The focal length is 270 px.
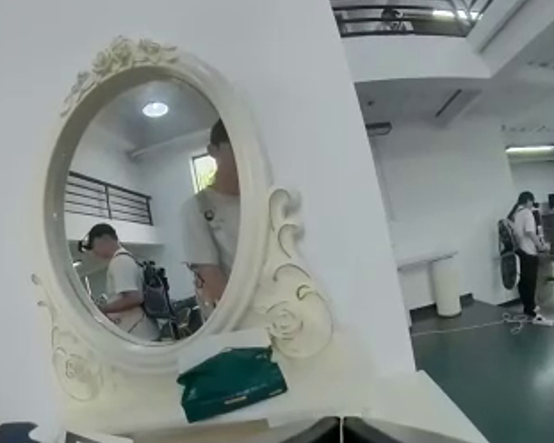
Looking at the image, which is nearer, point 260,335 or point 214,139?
point 260,335

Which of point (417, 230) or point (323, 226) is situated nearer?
point (323, 226)

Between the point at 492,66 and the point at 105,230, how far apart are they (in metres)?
2.83

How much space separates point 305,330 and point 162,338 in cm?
28.2

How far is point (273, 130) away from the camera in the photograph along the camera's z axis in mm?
508

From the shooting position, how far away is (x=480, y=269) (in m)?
2.77

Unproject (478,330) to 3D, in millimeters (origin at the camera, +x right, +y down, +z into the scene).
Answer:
(1857, 973, 1901)

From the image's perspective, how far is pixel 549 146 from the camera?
2.98m

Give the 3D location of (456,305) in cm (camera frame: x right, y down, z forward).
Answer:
(209.7, 94.0, 258.0)

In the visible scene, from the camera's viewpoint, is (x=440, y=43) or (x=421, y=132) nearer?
(x=440, y=43)

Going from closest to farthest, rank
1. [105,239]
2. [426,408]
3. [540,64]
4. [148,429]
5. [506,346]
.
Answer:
[426,408] → [148,429] → [105,239] → [506,346] → [540,64]

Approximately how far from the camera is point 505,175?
112.17 inches

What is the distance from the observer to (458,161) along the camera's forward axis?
2.96 metres

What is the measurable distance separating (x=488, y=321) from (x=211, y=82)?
296.8 cm

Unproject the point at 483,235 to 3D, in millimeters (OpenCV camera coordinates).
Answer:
(2611, 83, 2801)

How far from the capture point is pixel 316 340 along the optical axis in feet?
1.43

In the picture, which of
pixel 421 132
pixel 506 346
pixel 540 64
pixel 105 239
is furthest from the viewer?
pixel 421 132

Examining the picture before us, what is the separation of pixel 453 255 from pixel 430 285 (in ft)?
1.56

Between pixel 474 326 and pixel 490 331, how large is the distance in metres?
0.23

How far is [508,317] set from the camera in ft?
6.38

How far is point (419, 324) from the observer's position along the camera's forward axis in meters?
2.44

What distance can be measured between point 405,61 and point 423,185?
1.55m

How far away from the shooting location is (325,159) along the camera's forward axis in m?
0.50
